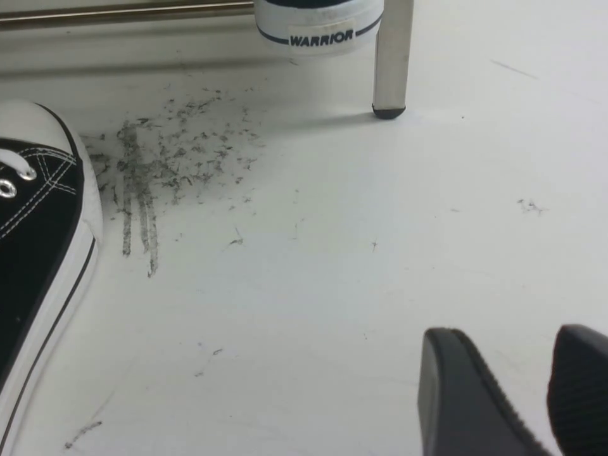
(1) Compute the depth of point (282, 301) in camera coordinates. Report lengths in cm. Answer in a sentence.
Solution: Looking through the camera, point (282, 301) is about 28.8 cm away.
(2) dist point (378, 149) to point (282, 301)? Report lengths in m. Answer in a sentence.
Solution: Point (282, 301) lies at a distance from point (378, 149) of about 0.132 m.
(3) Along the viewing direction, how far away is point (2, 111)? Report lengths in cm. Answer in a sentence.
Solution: Point (2, 111) lies at roughly 32.4 cm from the camera.
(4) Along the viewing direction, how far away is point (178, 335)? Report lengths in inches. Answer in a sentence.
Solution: The distance between the lens and point (178, 335) is 10.9 in.
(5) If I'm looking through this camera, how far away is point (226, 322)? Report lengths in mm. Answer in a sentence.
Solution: The camera is separated from point (226, 322) by 281 mm.
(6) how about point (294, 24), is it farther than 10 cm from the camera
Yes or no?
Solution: yes
